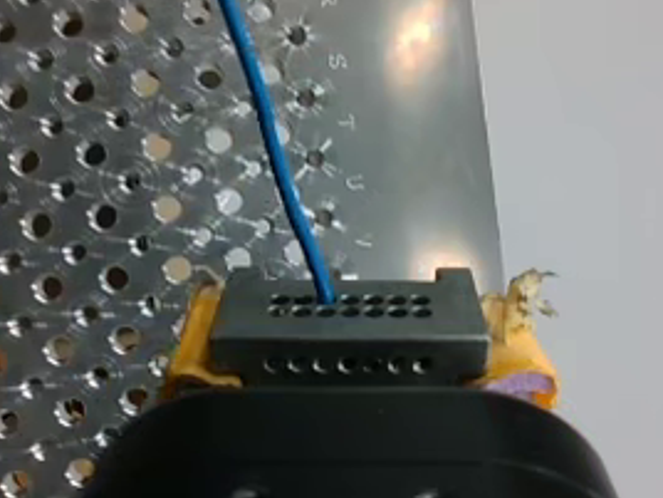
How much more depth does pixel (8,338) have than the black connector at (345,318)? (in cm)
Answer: 12.4 cm
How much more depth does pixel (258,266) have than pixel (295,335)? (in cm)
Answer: 14.0 cm
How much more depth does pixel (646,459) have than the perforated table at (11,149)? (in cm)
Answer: 4.7 cm
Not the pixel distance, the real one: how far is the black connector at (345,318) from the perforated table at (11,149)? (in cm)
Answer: 16.4 cm
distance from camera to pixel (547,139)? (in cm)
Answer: 26.9 cm
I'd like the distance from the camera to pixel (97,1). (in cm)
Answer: 23.8 cm
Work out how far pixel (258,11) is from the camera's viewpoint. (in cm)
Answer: 24.8 cm
